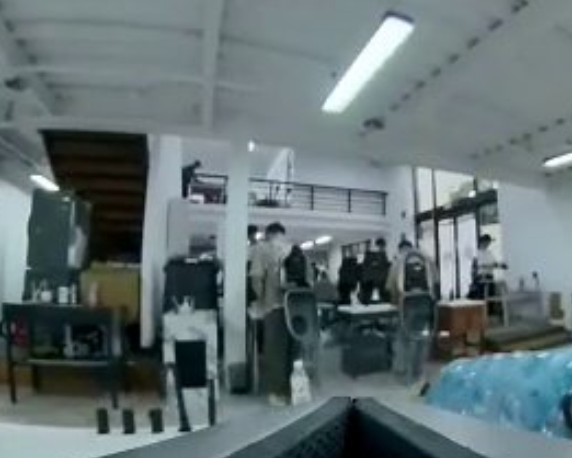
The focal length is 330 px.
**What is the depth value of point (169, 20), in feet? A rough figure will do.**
7 feet.

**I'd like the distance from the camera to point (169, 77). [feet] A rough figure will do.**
9 feet.

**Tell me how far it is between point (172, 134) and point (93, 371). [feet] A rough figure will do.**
8 feet.

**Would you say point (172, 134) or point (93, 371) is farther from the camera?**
Point (172, 134).

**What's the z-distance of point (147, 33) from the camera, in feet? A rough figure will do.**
7 feet.

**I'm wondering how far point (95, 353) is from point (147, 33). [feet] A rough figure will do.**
9 feet.

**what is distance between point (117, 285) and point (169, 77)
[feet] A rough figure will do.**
6 feet.

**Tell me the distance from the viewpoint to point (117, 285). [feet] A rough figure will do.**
10 feet.

